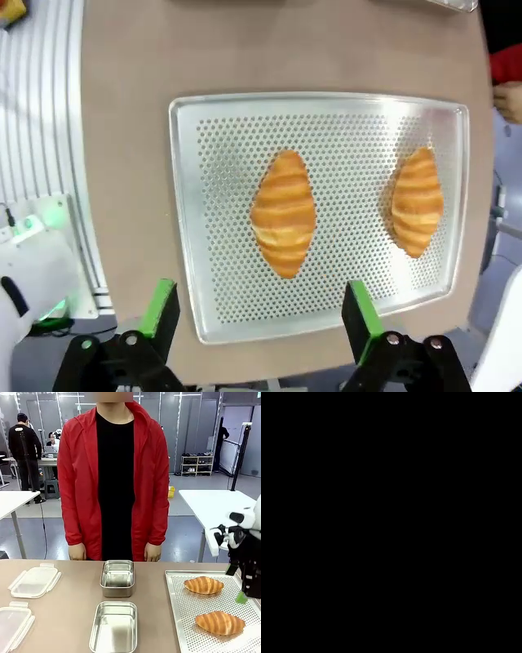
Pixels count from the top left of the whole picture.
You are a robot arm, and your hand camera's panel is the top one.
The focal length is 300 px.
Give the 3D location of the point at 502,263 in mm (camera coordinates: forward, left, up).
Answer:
(1575, -1709, -436)

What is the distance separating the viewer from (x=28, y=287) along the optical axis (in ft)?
1.03

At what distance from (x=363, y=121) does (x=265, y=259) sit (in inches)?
8.02

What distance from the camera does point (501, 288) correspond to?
1637 mm

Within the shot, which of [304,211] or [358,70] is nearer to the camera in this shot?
[304,211]

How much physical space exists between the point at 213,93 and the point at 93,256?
36.1 cm

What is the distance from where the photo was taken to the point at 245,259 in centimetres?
35.3

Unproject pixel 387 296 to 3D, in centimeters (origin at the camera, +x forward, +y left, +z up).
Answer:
(39.7, -18.5, -14.0)

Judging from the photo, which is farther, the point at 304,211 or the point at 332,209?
the point at 332,209

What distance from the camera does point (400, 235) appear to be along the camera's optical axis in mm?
354

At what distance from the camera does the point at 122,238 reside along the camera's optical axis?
1.077ft

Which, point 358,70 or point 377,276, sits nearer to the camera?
point 358,70

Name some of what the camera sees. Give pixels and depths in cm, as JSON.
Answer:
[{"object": "tray", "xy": [221, 164], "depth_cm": 32.8}]

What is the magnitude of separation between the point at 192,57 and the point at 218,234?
0.20 m

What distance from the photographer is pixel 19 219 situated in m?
0.40

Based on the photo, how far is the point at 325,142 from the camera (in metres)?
0.34

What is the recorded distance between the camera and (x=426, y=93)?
343 mm

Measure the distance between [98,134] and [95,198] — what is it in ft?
0.25
